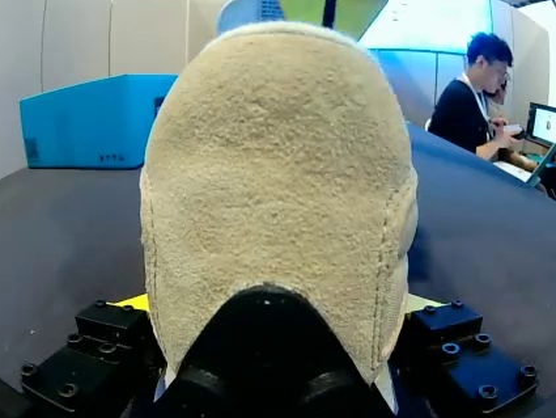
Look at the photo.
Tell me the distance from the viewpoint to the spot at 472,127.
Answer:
Approx. 1.01m.
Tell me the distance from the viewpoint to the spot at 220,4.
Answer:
Approx. 2.07m.
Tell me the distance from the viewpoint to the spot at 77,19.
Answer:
Approx. 1.34m.
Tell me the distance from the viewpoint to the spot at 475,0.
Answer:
Approx. 0.96m.
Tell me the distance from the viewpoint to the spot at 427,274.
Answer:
Approx. 0.16m.
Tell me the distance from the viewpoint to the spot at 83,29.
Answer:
Approx. 1.45m.
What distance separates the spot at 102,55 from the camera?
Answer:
Approx. 1.79m.
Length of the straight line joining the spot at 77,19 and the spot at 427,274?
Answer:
Approx. 2.54m.
